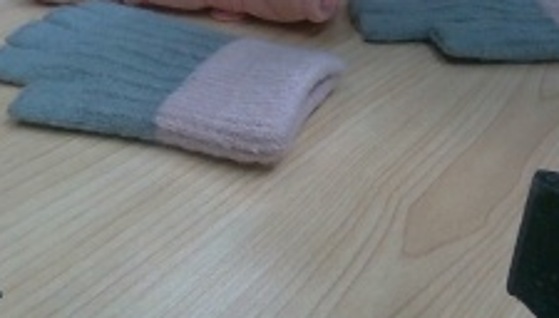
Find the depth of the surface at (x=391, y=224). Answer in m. 0.19 m.
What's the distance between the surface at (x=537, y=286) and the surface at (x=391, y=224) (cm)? 10 cm.
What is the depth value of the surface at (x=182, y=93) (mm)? 219 mm.
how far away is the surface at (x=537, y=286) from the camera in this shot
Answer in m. 0.09 m.
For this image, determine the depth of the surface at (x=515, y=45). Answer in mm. 284 mm.
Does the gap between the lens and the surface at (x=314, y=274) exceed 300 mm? No.
